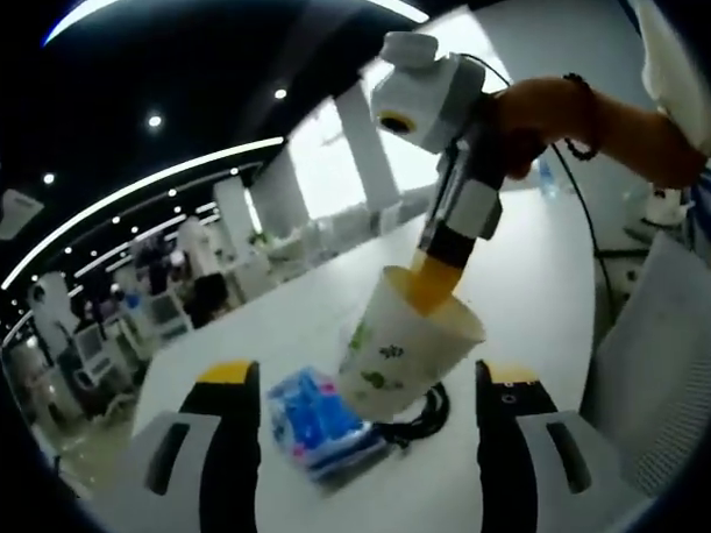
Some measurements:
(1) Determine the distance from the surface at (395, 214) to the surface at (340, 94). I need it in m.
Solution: Approx. 2.39 metres.
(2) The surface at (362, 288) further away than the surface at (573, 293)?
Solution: Yes.
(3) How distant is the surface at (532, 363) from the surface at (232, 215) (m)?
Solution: Approx. 5.89 metres.
